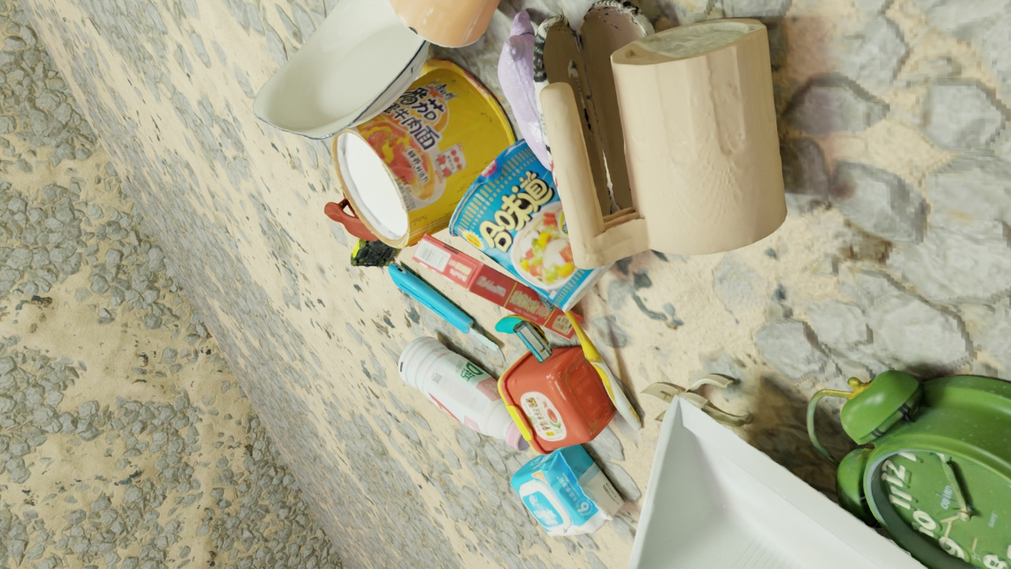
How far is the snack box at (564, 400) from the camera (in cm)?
68.4
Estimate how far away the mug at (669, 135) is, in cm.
39.2
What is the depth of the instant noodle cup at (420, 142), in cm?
61.6
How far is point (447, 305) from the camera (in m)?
0.844
